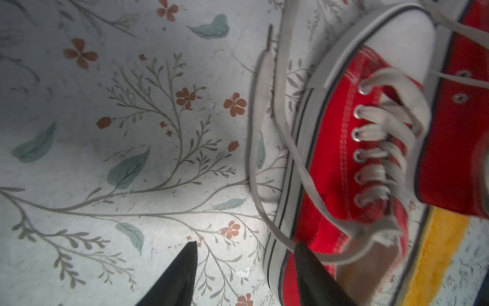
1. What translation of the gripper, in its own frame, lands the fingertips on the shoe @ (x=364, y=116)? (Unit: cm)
9.0 centimetres right, then 5.3 centimetres up, then 6.3 centimetres forward
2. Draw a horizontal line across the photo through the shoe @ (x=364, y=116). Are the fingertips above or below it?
below
